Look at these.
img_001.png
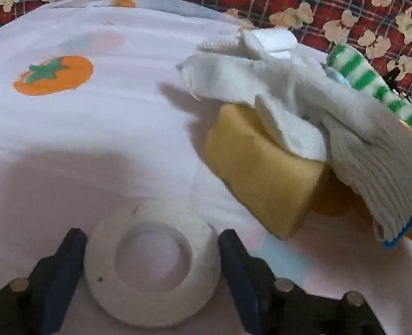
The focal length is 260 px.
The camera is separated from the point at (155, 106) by 20 cm.
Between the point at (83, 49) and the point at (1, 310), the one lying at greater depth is the point at (83, 49).
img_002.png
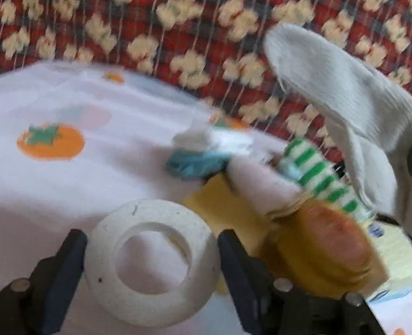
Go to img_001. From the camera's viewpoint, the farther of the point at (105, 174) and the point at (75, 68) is the point at (75, 68).
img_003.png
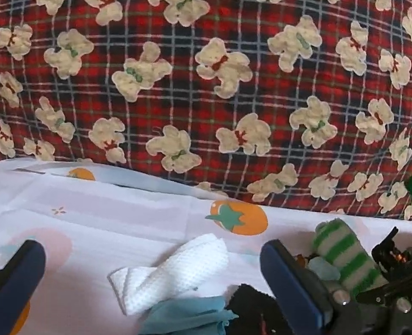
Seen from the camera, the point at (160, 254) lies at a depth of 27 cm.
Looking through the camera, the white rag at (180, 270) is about 21 cm away.
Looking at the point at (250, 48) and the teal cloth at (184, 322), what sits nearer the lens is the teal cloth at (184, 322).
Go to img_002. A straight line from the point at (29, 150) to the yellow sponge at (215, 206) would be 20 cm long.
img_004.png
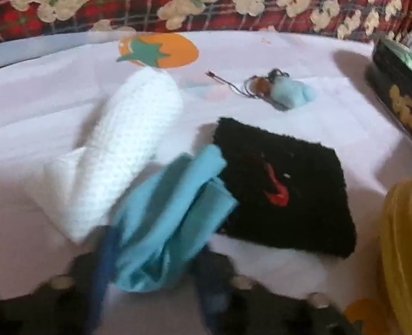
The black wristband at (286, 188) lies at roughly 14 cm from the camera.
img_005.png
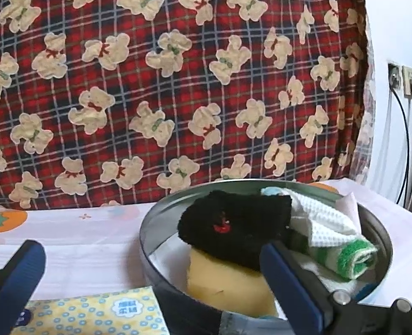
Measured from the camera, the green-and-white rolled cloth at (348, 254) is 19 cm away.
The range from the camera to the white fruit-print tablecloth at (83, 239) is 32 cm.
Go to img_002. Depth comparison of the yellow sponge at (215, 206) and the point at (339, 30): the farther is the point at (339, 30).
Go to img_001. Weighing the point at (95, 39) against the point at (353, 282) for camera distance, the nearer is the point at (353, 282).
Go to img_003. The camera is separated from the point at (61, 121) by 35 cm.
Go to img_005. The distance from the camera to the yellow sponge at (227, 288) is 18 cm.
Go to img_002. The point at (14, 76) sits 35 cm from the camera.
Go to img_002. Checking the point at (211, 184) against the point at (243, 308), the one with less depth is the point at (243, 308).
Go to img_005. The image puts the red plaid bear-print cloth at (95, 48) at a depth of 34 cm.
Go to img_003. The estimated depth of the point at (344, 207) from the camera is 42 cm.
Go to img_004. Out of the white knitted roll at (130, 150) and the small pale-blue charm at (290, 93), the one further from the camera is the small pale-blue charm.
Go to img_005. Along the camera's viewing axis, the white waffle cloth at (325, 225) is 20 cm out.
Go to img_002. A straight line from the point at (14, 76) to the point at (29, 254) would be 38 cm long.
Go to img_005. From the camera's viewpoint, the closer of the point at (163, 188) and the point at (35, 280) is the point at (35, 280).
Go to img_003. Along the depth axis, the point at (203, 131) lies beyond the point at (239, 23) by 6 cm.
